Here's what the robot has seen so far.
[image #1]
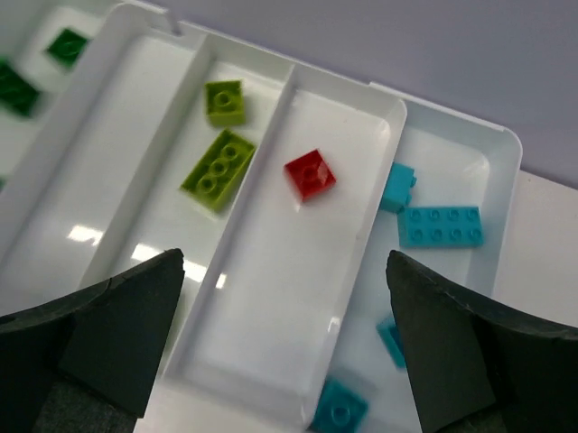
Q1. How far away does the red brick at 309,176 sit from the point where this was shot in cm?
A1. 28.8 centimetres

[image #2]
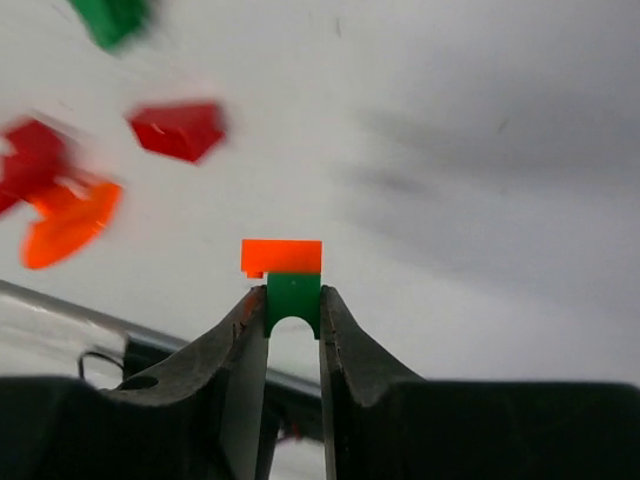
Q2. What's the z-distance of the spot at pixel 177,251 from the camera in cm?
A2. 25.1 centimetres

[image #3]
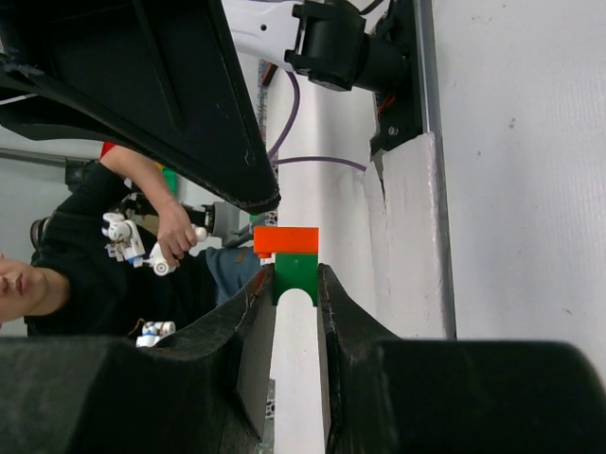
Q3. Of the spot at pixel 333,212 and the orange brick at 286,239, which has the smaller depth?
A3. The orange brick at 286,239

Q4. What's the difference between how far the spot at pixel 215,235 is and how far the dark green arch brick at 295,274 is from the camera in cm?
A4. 98.7 centimetres

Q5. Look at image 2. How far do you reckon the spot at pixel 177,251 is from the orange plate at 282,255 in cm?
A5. 12.9 centimetres

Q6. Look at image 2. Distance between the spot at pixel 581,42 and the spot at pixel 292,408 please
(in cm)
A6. 31.9 centimetres

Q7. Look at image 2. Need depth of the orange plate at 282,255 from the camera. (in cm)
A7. 14.0 centimetres

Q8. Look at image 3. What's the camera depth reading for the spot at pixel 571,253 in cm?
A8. 27.4 centimetres

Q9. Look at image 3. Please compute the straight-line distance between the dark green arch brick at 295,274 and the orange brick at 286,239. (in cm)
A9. 1.3 centimetres

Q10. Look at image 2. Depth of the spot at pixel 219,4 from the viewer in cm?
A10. 14.7 centimetres

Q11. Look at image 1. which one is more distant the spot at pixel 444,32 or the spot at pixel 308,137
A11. The spot at pixel 308,137

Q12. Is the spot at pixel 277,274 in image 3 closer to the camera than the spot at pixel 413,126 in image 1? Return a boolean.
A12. True

